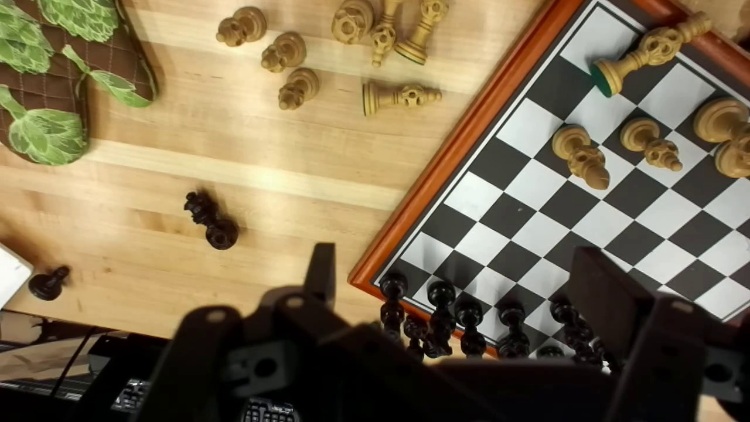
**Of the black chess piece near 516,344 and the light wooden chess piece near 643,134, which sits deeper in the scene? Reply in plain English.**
Of the black chess piece near 516,344 and the light wooden chess piece near 643,134, the one with the larger depth is the black chess piece.

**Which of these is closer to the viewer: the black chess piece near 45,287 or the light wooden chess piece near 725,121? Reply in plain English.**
Of the black chess piece near 45,287 and the light wooden chess piece near 725,121, the shallower in depth is the light wooden chess piece.

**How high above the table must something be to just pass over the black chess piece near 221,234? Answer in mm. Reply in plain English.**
The top of the black chess piece near 221,234 is 28 mm above the table.

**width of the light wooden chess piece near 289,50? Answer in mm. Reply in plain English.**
The span of the light wooden chess piece near 289,50 from edge to edge is 25 mm.

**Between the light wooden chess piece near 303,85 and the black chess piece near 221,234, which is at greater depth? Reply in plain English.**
Comparing the black chess piece near 221,234 and the light wooden chess piece near 303,85, the more distant object is the black chess piece.

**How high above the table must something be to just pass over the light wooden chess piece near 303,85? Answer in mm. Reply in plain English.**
Measured up from the table, the highest point of the light wooden chess piece near 303,85 is at 49 mm.

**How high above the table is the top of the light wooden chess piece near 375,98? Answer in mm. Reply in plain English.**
Measured up from the table, the highest point of the light wooden chess piece near 375,98 is at 20 mm.

